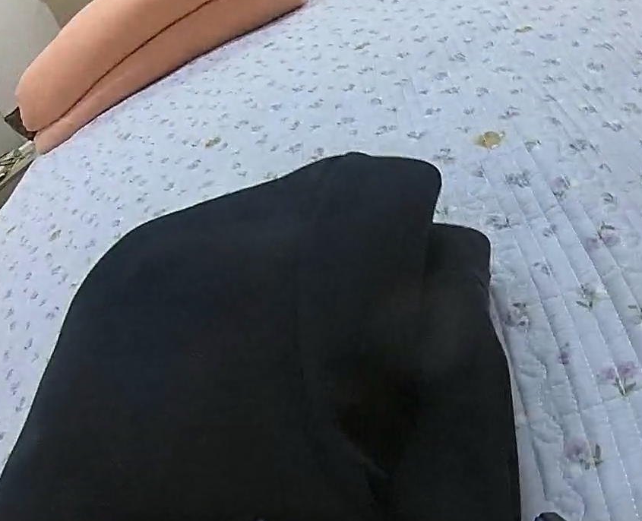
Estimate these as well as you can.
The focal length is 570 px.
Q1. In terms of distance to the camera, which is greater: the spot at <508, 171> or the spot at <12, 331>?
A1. spot at <12, 331>

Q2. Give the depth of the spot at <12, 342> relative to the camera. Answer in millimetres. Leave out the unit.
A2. 524

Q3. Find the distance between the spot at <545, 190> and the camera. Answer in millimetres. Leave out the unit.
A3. 328

